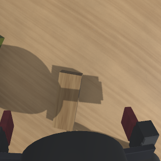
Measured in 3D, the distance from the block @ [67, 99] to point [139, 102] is 0.086 metres.
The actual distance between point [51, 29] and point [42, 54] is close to 0.031 metres.
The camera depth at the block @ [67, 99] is 0.205 metres.
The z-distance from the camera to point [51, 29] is 0.202 metres.
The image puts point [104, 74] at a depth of 0.208 metres.
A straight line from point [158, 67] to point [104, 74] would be 0.064 metres long.
